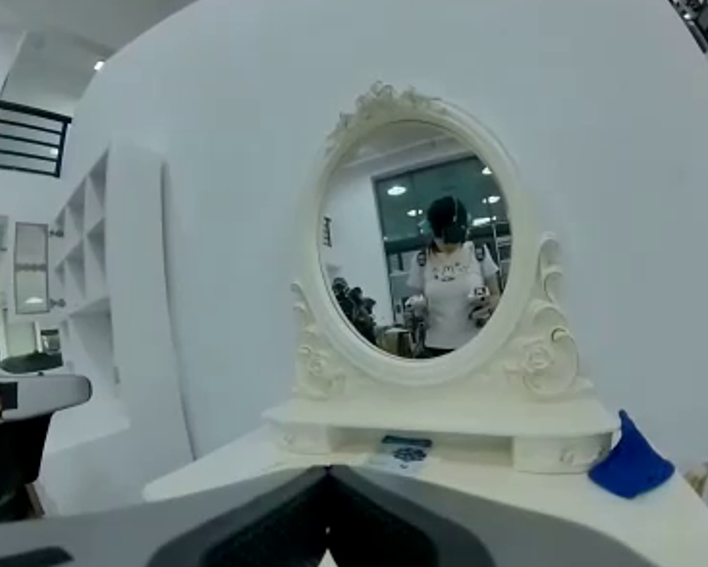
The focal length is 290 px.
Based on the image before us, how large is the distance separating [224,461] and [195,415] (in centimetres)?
56.1

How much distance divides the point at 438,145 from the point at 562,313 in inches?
17.46

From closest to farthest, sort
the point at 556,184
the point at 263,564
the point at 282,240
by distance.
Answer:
the point at 263,564, the point at 556,184, the point at 282,240

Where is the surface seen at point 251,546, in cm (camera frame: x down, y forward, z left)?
(6.6, 5.3, 2.5)

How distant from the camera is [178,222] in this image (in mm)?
1073

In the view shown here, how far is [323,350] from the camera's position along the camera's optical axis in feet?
2.36

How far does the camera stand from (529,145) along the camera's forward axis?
0.56 metres

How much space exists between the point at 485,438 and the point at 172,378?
1129mm

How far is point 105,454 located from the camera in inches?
27.51

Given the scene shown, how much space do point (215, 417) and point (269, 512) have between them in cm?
110.1

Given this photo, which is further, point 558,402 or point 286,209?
point 286,209

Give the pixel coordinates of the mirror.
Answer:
[423, 267]

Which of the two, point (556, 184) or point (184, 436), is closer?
point (556, 184)

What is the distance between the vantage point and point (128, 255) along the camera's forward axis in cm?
94.9

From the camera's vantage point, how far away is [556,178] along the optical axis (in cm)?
53.6

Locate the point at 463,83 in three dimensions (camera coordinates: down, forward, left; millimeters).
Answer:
(-472, 618, -262)

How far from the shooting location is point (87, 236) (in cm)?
100.7

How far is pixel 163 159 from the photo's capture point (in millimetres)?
1147
